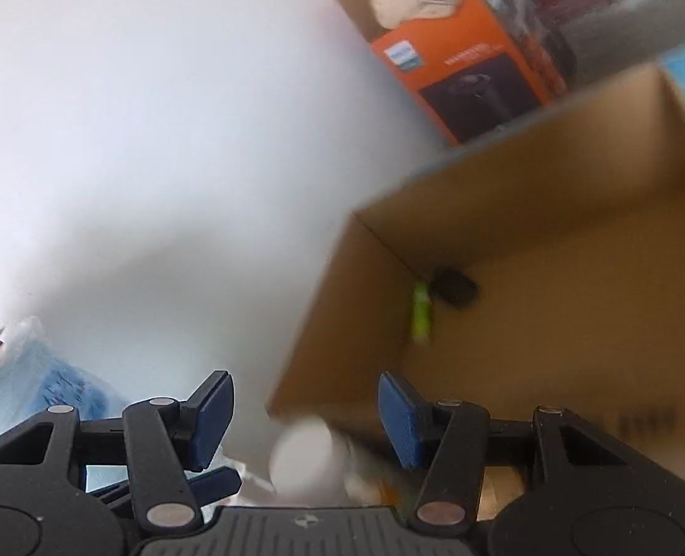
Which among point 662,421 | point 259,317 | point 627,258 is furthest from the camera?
point 259,317

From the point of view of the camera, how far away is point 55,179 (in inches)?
30.47

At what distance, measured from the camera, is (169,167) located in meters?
0.938

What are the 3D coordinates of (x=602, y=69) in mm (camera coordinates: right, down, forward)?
(873, -679, 1245)

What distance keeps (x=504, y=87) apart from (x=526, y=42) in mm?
158

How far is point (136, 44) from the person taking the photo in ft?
2.975

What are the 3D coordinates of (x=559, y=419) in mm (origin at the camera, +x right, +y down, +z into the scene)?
(43, 27, 80)

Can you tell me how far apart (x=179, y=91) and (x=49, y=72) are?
1.024 ft

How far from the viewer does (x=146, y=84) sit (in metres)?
0.917

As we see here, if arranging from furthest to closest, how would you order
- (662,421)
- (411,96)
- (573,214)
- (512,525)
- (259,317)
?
(411,96) > (259,317) > (573,214) > (662,421) > (512,525)

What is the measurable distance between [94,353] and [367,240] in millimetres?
642

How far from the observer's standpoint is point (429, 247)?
440 mm

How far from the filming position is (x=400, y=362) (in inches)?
16.49

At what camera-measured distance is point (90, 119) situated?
82.7 centimetres

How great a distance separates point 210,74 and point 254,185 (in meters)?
0.303

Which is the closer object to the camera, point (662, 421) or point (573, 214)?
point (662, 421)

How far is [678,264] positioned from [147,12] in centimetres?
116.3

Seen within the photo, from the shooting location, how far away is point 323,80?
127.2 cm

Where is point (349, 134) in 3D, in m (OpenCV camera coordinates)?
(0.022, -0.416, 1.301)

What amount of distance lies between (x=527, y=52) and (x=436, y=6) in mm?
291

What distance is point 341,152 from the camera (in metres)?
1.271

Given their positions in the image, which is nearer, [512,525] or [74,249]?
[512,525]

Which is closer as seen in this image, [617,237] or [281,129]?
[617,237]
